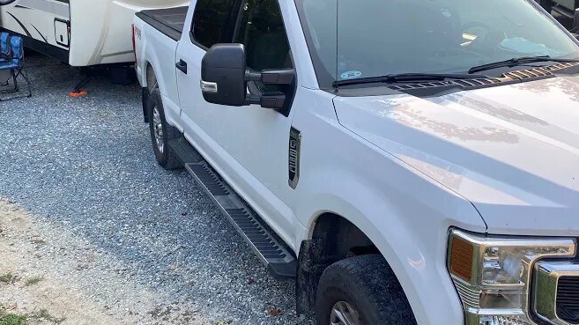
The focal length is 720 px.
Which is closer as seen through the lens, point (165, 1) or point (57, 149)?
point (57, 149)

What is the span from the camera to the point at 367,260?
2.93 meters

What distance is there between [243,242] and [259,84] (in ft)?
5.45

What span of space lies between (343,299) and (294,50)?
1.31 m

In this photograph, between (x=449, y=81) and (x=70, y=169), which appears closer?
(x=449, y=81)

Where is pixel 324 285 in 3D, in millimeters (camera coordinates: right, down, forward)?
(149, 526, 3092)

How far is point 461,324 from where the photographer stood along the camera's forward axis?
2.38 m

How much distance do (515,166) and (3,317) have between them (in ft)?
10.3

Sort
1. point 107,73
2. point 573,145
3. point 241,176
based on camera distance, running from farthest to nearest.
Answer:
point 107,73
point 241,176
point 573,145

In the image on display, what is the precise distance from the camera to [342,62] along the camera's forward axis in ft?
11.5

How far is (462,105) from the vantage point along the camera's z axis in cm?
306

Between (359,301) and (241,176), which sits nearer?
(359,301)

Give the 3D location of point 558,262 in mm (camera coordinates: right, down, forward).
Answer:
(849, 314, 2322)

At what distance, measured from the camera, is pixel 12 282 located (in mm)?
4674

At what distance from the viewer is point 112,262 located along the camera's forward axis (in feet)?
16.1

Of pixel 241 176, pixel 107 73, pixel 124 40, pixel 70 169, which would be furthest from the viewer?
pixel 107 73

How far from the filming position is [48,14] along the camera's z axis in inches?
403

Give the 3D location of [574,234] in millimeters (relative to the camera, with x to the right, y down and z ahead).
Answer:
(897, 227, 2315)

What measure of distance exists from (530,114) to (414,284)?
910mm

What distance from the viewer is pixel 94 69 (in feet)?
40.1

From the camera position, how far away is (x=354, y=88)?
3346 millimetres

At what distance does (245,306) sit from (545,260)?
7.62ft

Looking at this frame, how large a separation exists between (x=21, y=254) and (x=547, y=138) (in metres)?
3.84
